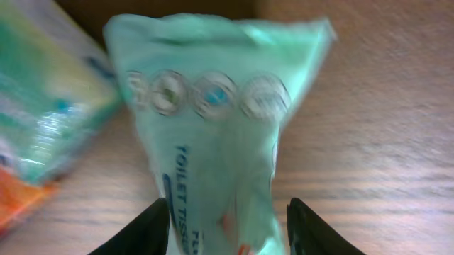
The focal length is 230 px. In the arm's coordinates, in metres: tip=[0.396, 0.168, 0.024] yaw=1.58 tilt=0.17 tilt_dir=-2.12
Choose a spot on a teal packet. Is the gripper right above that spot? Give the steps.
Teal packet: pixel (216, 74)
Where the gripper would land: (233, 171)
Offset right in the image ≈ -0.006 m
Offset up in the image ≈ 0.053 m
Image right, in the arm's axes = (cos(yaw), sin(yaw)) = (cos(1.58), sin(1.58)) = (-0.009, 1.000)
Image up, in the arm's axes = (-sin(yaw), cos(yaw)) = (-1.000, -0.009)
Move = offset right * image right + offset up * image up = -0.006 * (-0.009, 1.000) + 0.053 * (-1.000, -0.009) = (-0.053, -0.006) m
New position = tip + move = (0.396, 0.168) + (-0.053, -0.006) = (0.343, 0.162) m
Length of the move = sqrt((-0.053)^2 + (-0.006)^2) = 0.053 m
Lined up (within 0.02 m)? 0.053 >= 0.02, so no
